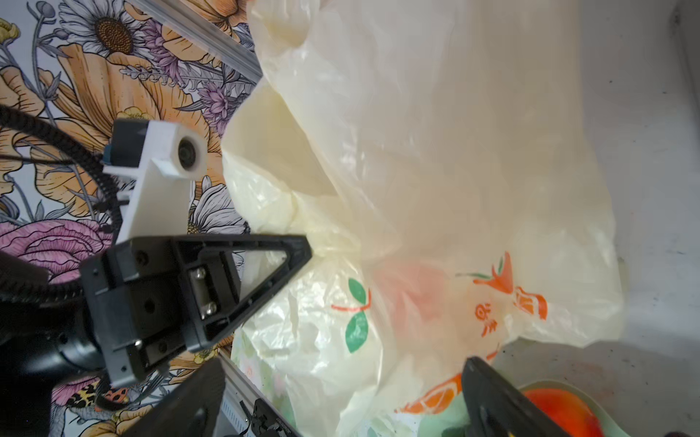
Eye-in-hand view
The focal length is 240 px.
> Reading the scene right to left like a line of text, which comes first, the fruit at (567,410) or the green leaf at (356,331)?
the fruit
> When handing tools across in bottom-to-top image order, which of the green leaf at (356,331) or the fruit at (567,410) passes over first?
the fruit
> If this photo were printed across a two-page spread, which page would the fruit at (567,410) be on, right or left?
right
